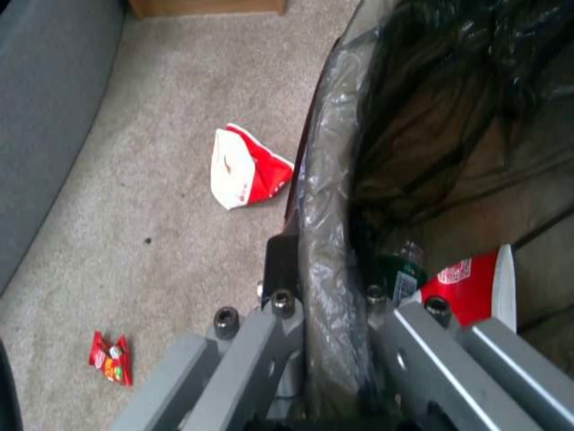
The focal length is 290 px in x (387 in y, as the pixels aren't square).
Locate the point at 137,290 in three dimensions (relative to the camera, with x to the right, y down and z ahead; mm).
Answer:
(-252, 90, 490)

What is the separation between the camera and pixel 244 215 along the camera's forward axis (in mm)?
519

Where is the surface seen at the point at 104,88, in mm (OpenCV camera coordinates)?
(-409, -220, 646)

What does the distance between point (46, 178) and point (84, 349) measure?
258 millimetres

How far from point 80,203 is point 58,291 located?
134mm

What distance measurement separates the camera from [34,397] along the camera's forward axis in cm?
43.5

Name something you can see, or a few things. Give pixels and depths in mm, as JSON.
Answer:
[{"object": "small red wrapper", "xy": [110, 357], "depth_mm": 439}]

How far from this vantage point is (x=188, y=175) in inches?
22.30

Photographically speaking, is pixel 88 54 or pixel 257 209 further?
pixel 88 54

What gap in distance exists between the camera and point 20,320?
1.587 ft

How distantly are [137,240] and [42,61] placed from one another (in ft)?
0.946

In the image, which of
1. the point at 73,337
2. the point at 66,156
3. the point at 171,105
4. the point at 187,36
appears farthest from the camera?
the point at 187,36

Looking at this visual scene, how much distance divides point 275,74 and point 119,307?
0.459 m

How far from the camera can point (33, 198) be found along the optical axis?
518mm

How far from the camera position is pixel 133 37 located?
762mm

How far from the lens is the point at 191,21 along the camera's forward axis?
2.506ft

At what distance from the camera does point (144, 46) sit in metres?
0.744

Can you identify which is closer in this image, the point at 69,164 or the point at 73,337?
the point at 73,337
